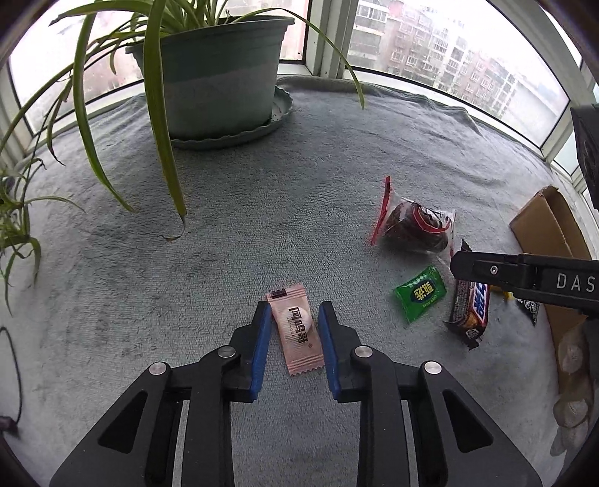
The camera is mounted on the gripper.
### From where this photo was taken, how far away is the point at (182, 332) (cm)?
Maybe 11.5 cm.

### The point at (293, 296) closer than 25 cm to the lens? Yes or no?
yes

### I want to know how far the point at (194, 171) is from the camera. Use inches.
The point at (194, 171) sits about 6.9 in away.

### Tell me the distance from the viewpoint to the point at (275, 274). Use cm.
Close to 13.7 cm.

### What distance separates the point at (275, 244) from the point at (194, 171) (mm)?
roughly 100 mm

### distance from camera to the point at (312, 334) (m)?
It's roughly 0.119 m from the lens.

